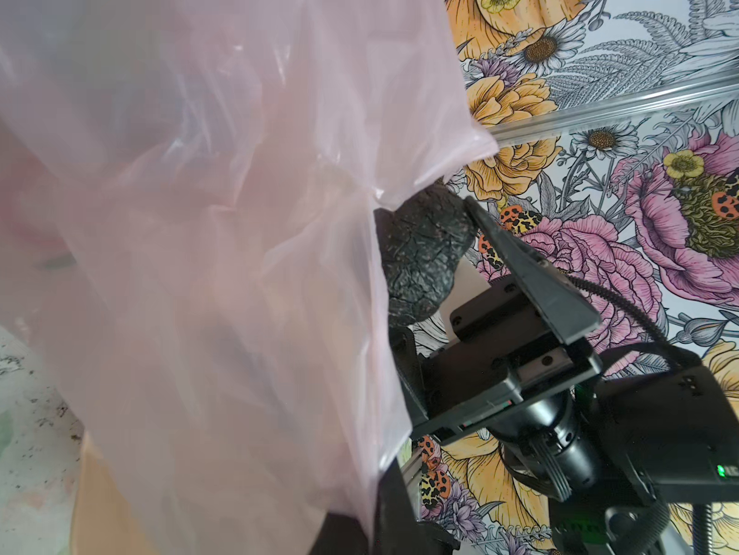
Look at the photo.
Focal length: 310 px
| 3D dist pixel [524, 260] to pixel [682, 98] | 83.4 cm. |
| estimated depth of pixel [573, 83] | 63.4 cm. |
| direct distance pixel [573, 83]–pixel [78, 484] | 88.9 cm. |
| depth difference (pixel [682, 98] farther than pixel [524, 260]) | 49.5 cm. |
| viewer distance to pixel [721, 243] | 58.7 cm. |
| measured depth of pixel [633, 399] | 18.6 cm. |
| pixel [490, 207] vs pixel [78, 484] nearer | Pixel [78, 484]. |
